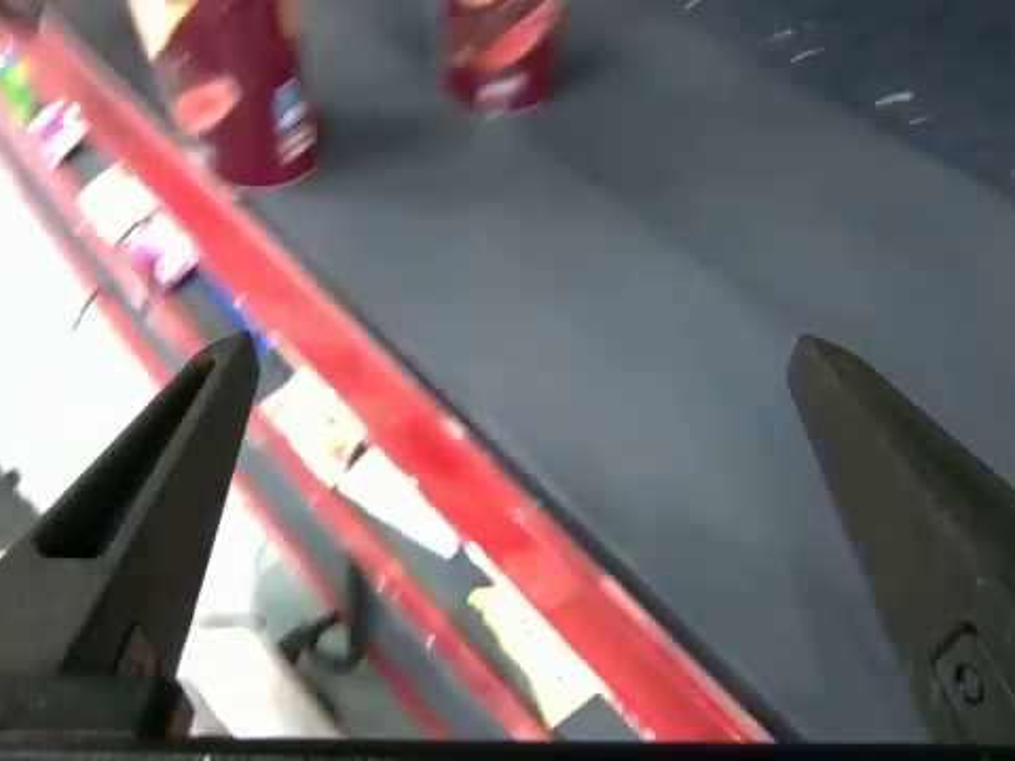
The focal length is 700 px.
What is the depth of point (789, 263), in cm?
32.1
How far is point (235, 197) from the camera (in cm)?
33.6
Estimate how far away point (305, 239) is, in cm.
32.1
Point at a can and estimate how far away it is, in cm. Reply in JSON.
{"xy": [500, 43], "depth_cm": 33.4}
